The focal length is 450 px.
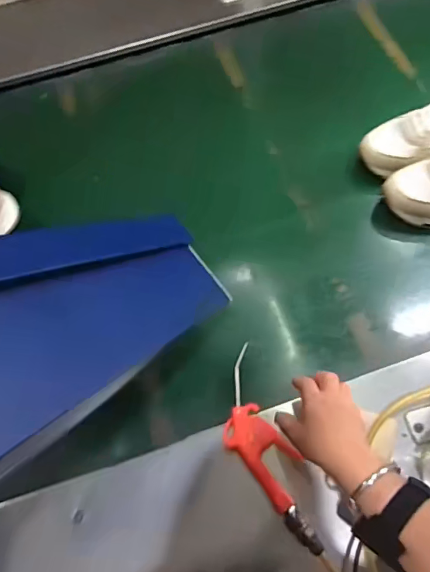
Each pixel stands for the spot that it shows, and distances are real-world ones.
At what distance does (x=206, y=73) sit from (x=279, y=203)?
32.0 centimetres

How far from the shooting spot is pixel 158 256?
465 mm

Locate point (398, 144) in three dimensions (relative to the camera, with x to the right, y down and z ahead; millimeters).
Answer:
(291, -223, 696)

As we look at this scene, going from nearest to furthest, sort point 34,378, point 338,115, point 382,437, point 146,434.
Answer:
point 34,378
point 382,437
point 146,434
point 338,115

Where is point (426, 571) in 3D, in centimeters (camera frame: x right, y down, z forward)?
(16.2, 22.0, 32.5)

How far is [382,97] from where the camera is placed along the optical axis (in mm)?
813

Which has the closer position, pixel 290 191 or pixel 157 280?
pixel 157 280

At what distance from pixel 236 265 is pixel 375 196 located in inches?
10.35

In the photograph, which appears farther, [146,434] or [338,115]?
[338,115]

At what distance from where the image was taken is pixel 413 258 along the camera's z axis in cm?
67.6

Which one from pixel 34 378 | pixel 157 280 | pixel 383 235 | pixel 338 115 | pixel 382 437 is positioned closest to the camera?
pixel 34 378

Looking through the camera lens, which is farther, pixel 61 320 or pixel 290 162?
pixel 290 162

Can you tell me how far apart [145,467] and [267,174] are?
1.602 ft

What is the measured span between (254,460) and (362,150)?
50.7 cm

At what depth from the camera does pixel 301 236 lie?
0.71 metres

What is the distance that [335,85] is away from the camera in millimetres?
841

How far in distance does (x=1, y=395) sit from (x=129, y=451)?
30.2 centimetres

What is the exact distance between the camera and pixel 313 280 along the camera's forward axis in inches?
26.46

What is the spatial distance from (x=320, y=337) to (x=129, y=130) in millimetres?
483

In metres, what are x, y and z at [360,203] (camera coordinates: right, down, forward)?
(0.241, -0.135, 0.728)

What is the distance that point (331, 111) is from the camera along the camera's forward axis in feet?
2.68

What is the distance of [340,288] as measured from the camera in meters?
0.66

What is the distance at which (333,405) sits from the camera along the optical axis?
18.40 inches
